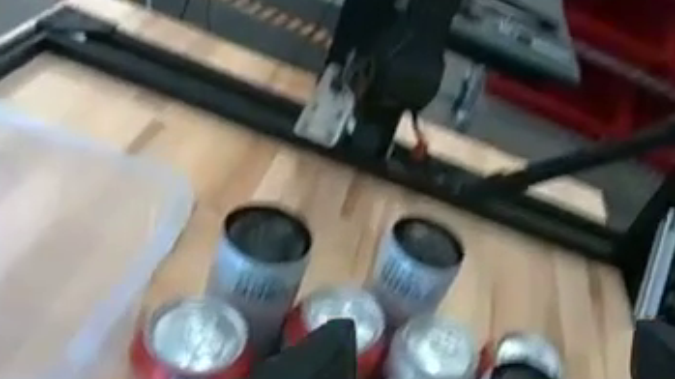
closer one? the spot at (277, 298) / the spot at (507, 2)
The spot at (277, 298).
What's the z-distance of the spot at (554, 211) from the camera?
799 mm.
Work out how far the spot at (347, 22) is from the camera's viewpoint.
1057 mm.
The spot at (194, 202) and the spot at (316, 120): which of them is farther from the lens?
The spot at (316, 120).
Give me the depth of the spot at (645, 329).
95 mm.
How far is the spot at (347, 22) to the spot at (645, 329)?
1007 mm.
